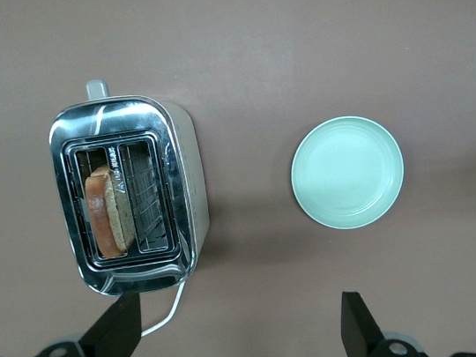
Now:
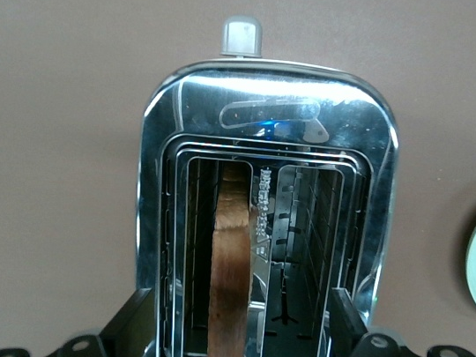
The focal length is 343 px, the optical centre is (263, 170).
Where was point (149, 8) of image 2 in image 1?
[60, 83]
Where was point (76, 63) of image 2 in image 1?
[22, 126]
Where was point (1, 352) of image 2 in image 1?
on the gripper
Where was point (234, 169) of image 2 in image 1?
[101, 153]
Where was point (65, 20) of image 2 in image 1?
[10, 102]
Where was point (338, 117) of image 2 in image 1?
[134, 116]
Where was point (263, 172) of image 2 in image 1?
[109, 149]
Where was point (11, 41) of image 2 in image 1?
out of view
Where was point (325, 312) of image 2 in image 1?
[164, 214]
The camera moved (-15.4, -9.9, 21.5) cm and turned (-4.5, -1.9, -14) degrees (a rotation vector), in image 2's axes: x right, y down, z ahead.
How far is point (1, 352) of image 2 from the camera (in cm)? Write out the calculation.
Match in image 1: it moves with the camera, so can't triangulate
Depth ≈ 10.0 cm
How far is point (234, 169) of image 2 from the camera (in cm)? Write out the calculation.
Match in image 1: (101, 153)
Lens distortion: small
Without the rotation = (101, 153) rotated by (4.5, 1.9, 14) degrees = (125, 89)
Parallax in x = 125 - 234 = -109 px
Pixels from centre = 125 - 263 = -138 px
Depth = (focal length * move right - pixels from centre * move ahead) / parallax = (343 * (-15.4) - (-138) * 21.5) / (-109) = (-5282.2 - (-2967)) / (-109) = -2315.2 / (-109) = 21.2 cm
